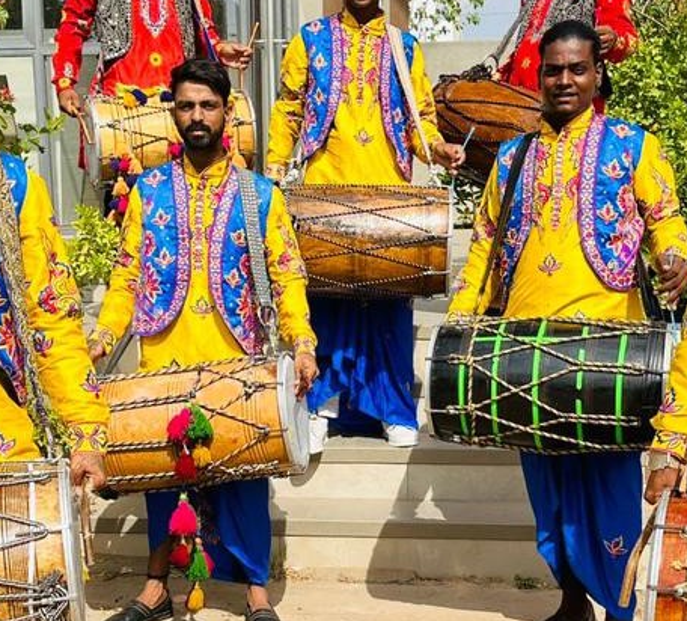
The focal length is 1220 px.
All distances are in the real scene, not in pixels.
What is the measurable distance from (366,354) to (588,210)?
1786 millimetres

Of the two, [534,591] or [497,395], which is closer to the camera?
[497,395]

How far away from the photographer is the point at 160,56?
5.23 metres

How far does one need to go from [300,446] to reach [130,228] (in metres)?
0.96

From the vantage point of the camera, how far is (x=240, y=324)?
13.7 ft

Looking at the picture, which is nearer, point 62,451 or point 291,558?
point 62,451

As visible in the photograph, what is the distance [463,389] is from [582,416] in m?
0.34

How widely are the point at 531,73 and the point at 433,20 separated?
67.5ft

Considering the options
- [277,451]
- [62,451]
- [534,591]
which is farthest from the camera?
[534,591]

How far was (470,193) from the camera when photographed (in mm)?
7258

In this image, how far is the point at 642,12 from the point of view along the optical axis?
324 inches

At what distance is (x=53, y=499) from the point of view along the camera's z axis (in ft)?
8.21

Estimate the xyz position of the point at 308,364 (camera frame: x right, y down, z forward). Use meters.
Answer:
(-0.11, 0.17, 3.95)

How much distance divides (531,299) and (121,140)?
191 cm

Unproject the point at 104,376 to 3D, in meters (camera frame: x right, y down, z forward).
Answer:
(-0.80, 0.22, 4.10)

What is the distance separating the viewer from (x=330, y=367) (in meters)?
5.46

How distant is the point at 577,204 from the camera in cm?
387

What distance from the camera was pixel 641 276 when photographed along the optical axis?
13.3 feet

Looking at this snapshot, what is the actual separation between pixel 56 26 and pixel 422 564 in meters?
4.25

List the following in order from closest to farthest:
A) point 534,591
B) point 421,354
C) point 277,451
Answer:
point 277,451
point 534,591
point 421,354

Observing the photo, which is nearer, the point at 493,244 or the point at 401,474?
the point at 493,244

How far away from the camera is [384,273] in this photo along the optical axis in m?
4.75

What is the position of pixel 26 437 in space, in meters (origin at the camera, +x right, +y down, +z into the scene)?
(-0.74, 0.30, 2.85)
